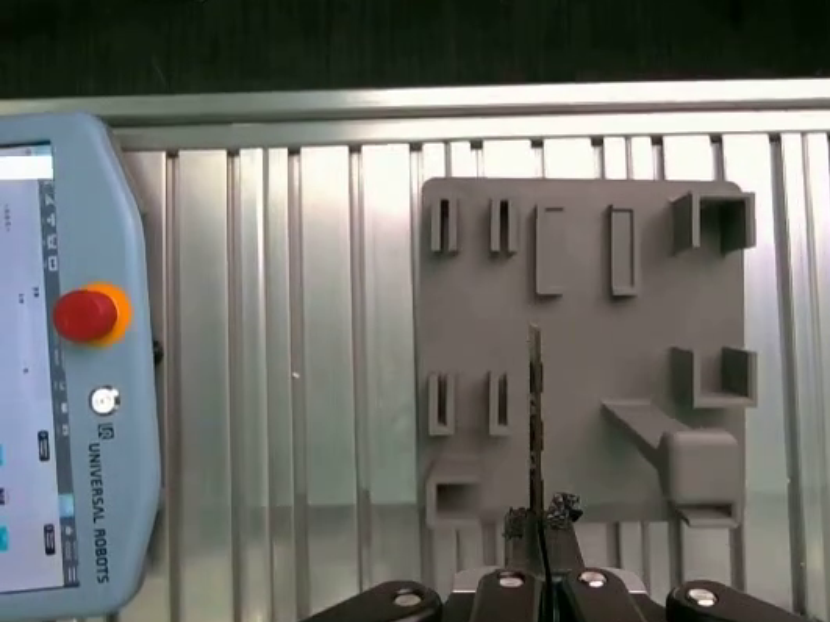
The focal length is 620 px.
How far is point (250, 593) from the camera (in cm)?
38.8
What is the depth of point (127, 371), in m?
0.35
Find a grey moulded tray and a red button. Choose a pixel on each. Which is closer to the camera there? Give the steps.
Grey moulded tray: at (627, 269), depth ≈ 38.7 cm
Red button: at (85, 316), depth ≈ 33.7 cm
Depths: 33.7 < 38.7
Answer: red button
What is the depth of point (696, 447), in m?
0.26
